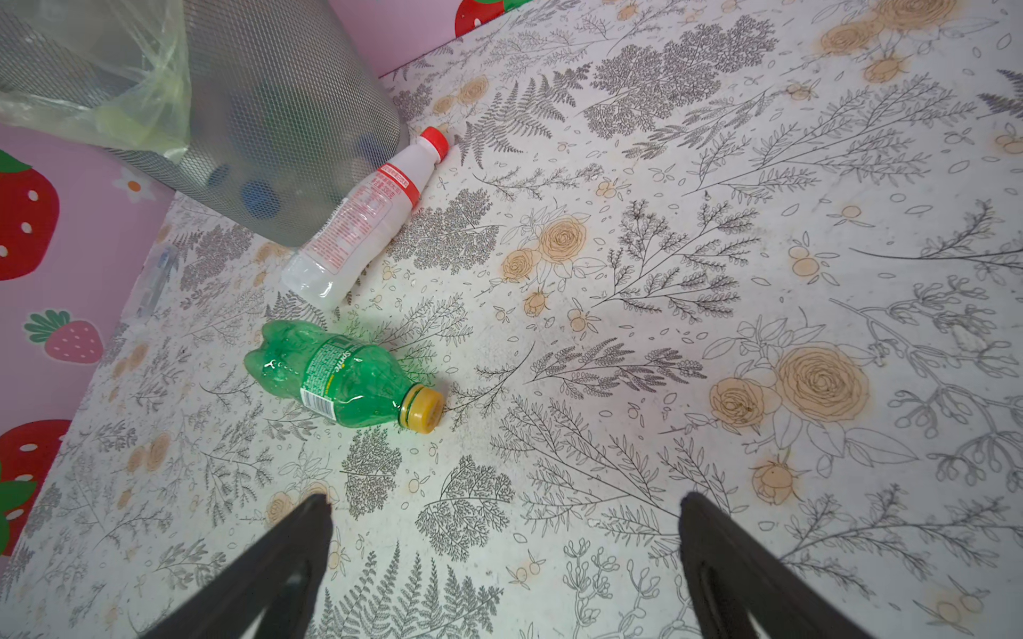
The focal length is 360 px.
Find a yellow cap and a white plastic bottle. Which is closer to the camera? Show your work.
Yellow cap: at (424, 402), depth ≈ 25.4 cm
White plastic bottle: at (328, 262), depth ≈ 31.9 cm
Compare the depths: 25.4 < 31.9
Answer: yellow cap
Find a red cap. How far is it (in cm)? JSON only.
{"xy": [431, 134], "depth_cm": 37.3}
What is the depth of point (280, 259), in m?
0.451
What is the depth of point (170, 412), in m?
0.423
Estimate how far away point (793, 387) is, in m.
0.196
